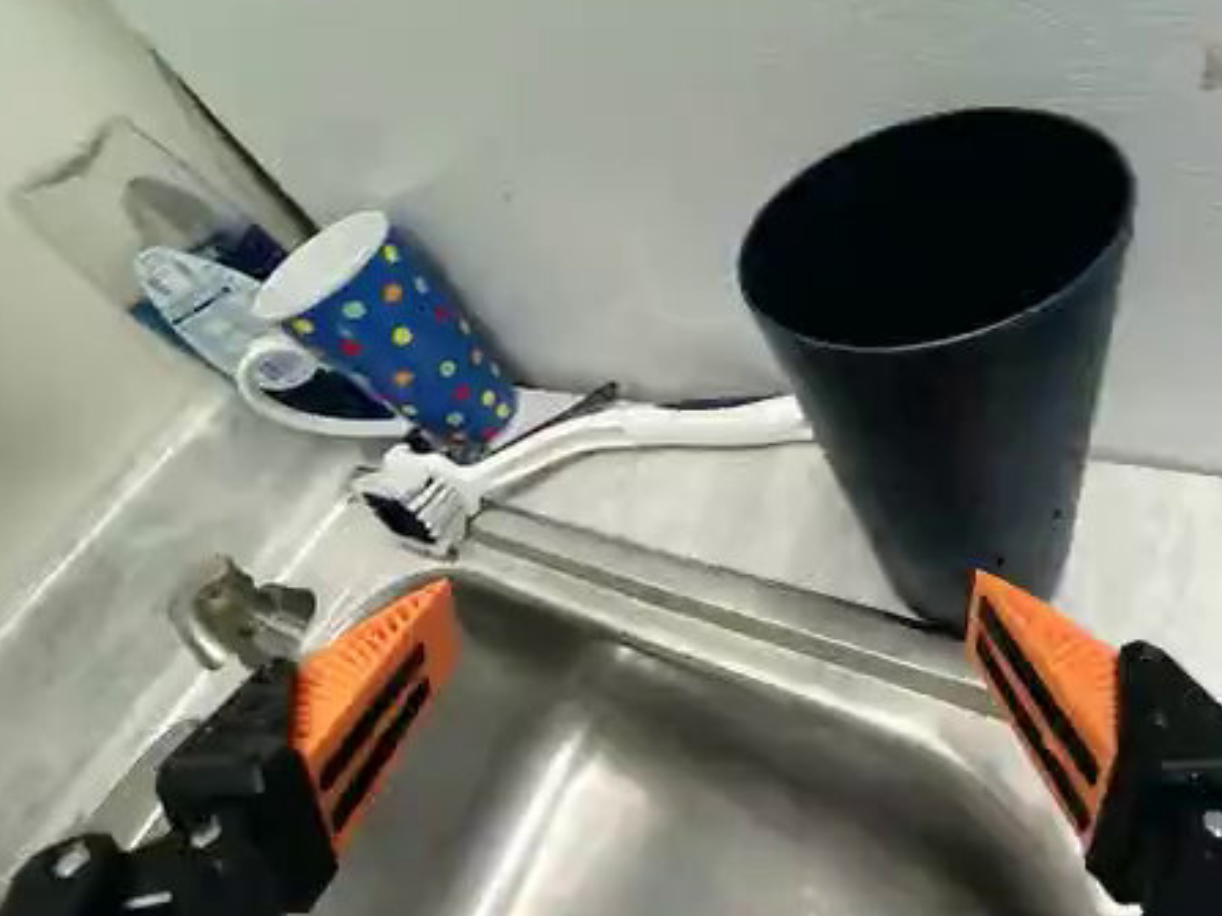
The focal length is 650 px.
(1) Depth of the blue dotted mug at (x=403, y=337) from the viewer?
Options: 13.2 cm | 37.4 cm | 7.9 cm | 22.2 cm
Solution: 37.4 cm
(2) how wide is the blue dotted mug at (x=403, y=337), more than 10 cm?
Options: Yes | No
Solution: No
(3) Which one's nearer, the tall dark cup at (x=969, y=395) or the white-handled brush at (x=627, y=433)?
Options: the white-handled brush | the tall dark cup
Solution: the tall dark cup
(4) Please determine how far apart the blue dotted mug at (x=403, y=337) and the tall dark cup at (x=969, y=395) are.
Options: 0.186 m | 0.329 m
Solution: 0.329 m
